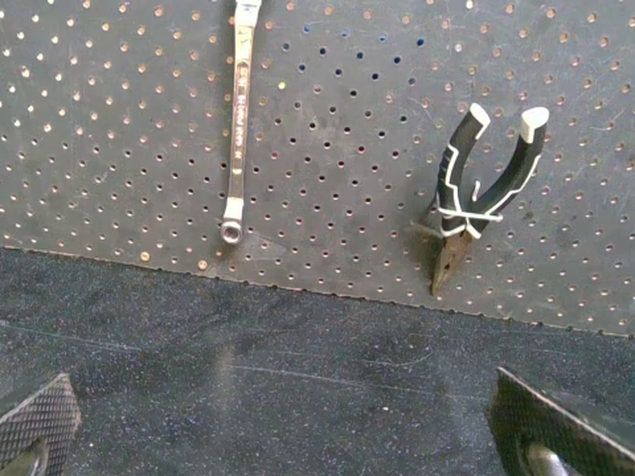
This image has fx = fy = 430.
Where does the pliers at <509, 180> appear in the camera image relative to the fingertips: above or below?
In the camera image, the pliers at <509, 180> is above the fingertips.

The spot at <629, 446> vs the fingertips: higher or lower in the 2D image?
In the 2D image, the spot at <629, 446> appears lower than the fingertips.

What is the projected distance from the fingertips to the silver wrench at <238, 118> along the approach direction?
24.8 centimetres or so.

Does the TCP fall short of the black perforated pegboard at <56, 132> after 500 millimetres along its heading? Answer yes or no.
No.

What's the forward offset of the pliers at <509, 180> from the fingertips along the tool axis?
Approx. 20.4 centimetres.

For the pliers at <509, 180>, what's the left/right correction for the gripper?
From here, 14.2 centimetres right.

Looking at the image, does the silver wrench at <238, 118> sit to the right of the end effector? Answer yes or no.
No.

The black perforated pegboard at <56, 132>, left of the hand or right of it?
It's left for the black perforated pegboard at <56, 132>.

